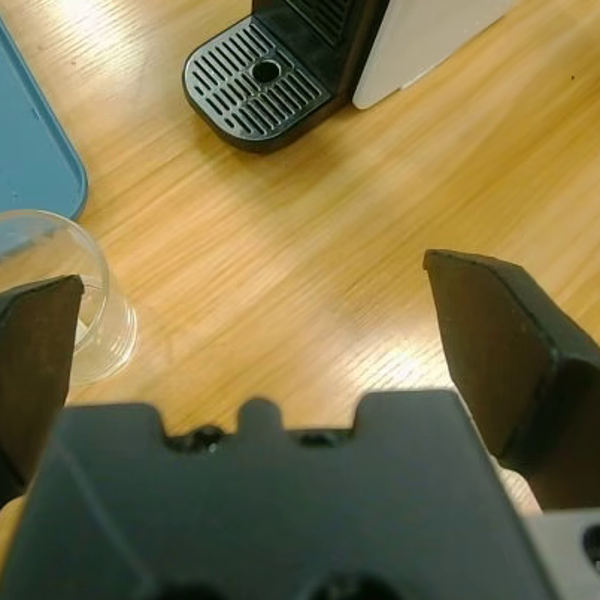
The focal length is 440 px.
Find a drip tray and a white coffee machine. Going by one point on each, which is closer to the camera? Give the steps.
Drip tray: pixel (245, 82), depth ≈ 28.7 cm
White coffee machine: pixel (361, 3), depth ≈ 22.8 cm
Comparison: 22.8 < 28.7
Answer: white coffee machine
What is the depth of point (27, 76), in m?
0.30
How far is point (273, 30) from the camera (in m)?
0.29
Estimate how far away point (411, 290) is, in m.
0.28
